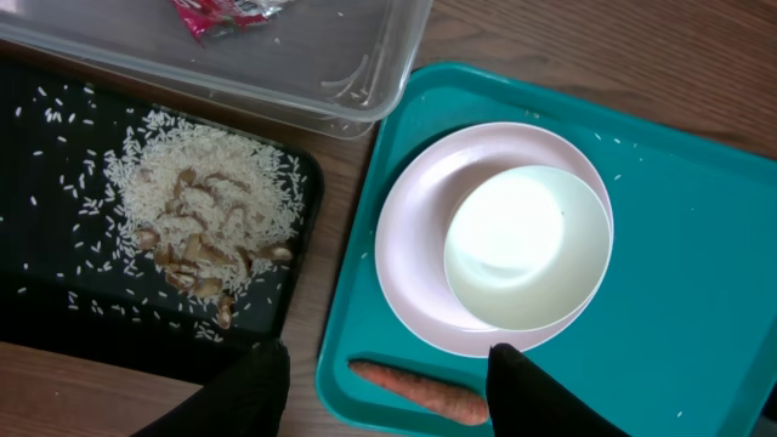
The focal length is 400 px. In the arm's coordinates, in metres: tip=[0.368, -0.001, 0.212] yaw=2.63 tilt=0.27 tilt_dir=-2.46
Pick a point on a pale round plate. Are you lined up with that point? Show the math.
Pale round plate: at (492, 147)
Spot straight below the gripper: (360, 209)
Gap right in the image ≈ 0.097 m
Gap up in the image ≈ 0.046 m
Image right, in the arm's axes = (cos(yaw), sin(yaw)) = (cos(2.63), sin(2.63)) = (-0.872, 0.490)
Image up, in the arm's axes = (-sin(yaw), cos(yaw)) = (-0.490, -0.872)
Move = gap right * image right + gap up * image up = 0.097 * (-0.872, 0.490) + 0.046 * (-0.490, -0.872) = (-0.107, 0.007) m
Goal = tip + move = (0.368, -0.001) + (-0.107, 0.007) = (0.261, 0.006) m
Distance to move = sqrt((-0.107)^2 + 0.007^2) = 0.107 m
Lined up (within 0.02 m)? 0.107 >= 0.02, so no
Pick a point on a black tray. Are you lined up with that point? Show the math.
Black tray: at (149, 346)
Spot straight below the gripper: (360, 209)
Gap right in the image ≈ -0.169 m
Gap up in the image ≈ -0.112 m
Image right, in the arm's axes = (cos(yaw), sin(yaw)) = (cos(2.63), sin(2.63)) = (-0.872, 0.490)
Image up, in the arm's axes = (-sin(yaw), cos(yaw)) = (-0.490, -0.872)
Move = gap right * image right + gap up * image up = -0.169 * (-0.872, 0.490) + (-0.112) * (-0.490, -0.872) = (0.202, 0.015) m
Goal = tip + move = (0.368, -0.001) + (0.202, 0.015) = (0.570, 0.014) m
Distance to move = sqrt(0.202^2 + 0.015^2) = 0.203 m
Lined up (within 0.02 m)? 0.203 >= 0.02, so no
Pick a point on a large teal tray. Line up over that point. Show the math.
Large teal tray: at (664, 353)
Spot straight below the gripper: (360, 209)
Gap right in the image ≈ 0.279 m
Gap up in the image ≈ -0.139 m
Image right, in the arm's axes = (cos(yaw), sin(yaw)) = (cos(2.63), sin(2.63)) = (-0.872, 0.490)
Image up, in the arm's axes = (-sin(yaw), cos(yaw)) = (-0.490, -0.872)
Move = gap right * image right + gap up * image up = 0.279 * (-0.872, 0.490) + (-0.139) * (-0.490, -0.872) = (-0.175, 0.258) m
Goal = tip + move = (0.368, -0.001) + (-0.175, 0.258) = (0.193, 0.257) m
Distance to move = sqrt((-0.175)^2 + 0.258^2) = 0.312 m
Lined up to begin with (within 0.02 m)? 0.312 >= 0.02, so no
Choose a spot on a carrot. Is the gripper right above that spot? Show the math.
Carrot: at (449, 399)
Spot straight below the gripper: (360, 209)
Gap right in the image ≈ 0.073 m
Gap up in the image ≈ -0.160 m
Image right, in the arm's axes = (cos(yaw), sin(yaw)) = (cos(2.63), sin(2.63)) = (-0.872, 0.490)
Image up, in the arm's axes = (-sin(yaw), cos(yaw)) = (-0.490, -0.872)
Move = gap right * image right + gap up * image up = 0.073 * (-0.872, 0.490) + (-0.160) * (-0.490, -0.872) = (0.015, 0.175) m
Goal = tip + move = (0.368, -0.001) + (0.015, 0.175) = (0.383, 0.174) m
Distance to move = sqrt(0.015^2 + 0.175^2) = 0.176 m
Lined up (within 0.02 m)? 0.176 >= 0.02, so no
